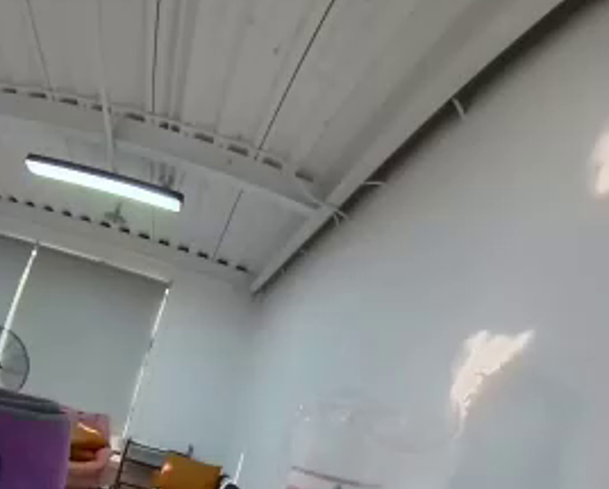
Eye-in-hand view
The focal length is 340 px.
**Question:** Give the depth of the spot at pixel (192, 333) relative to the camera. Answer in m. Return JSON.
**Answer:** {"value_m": 3.681}

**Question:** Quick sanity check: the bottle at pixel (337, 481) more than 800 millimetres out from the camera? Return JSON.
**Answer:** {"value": false}

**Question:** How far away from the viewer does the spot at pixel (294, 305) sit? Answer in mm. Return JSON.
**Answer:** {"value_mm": 2934}

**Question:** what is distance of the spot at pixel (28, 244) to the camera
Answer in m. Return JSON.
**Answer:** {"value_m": 3.472}

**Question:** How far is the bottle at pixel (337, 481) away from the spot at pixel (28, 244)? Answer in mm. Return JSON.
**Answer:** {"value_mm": 4483}

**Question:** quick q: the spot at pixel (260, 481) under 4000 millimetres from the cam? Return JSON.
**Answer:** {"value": true}

